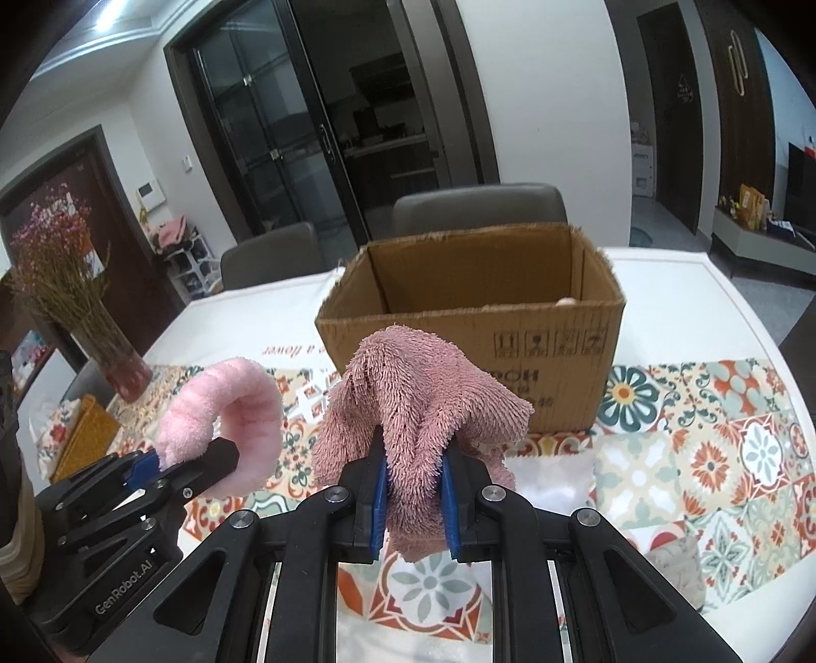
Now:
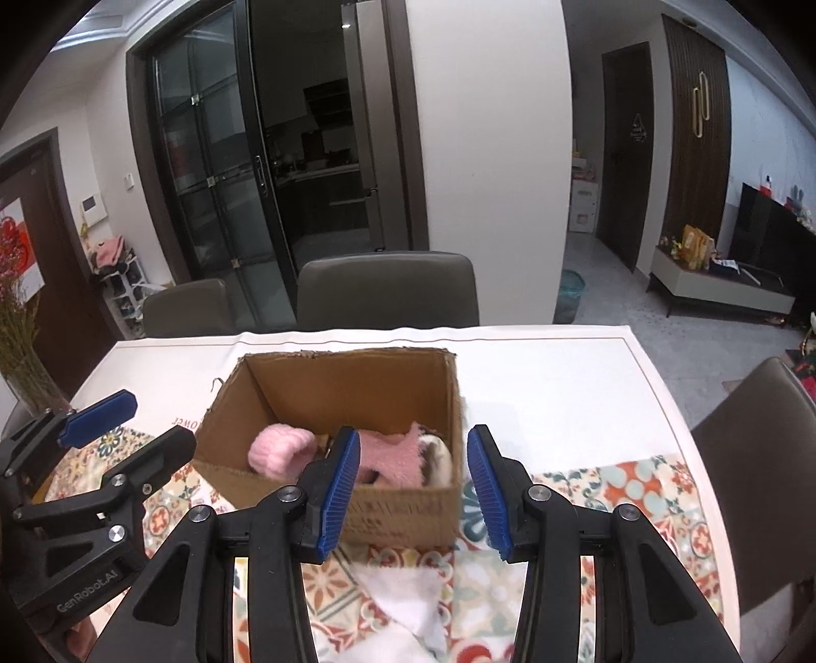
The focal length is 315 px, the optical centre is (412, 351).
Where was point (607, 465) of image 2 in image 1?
[712, 361]
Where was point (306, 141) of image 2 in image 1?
[358, 119]
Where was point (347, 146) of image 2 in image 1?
[402, 120]
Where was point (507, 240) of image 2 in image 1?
[577, 193]
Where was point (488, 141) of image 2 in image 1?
[549, 98]
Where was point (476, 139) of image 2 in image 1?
[536, 97]
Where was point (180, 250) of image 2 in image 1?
[247, 224]
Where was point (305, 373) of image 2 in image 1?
[433, 258]
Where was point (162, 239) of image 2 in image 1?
[228, 215]
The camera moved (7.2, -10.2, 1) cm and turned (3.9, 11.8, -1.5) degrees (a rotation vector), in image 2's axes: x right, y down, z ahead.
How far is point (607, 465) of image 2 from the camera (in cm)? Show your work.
Match in image 1: (712, 361)
Lens distortion: too large to triangulate
Estimated depth ~ 32.3 cm
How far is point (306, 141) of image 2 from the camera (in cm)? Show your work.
Match in image 1: (358, 119)
Lens distortion: too large to triangulate
Estimated depth ~ 288.4 cm
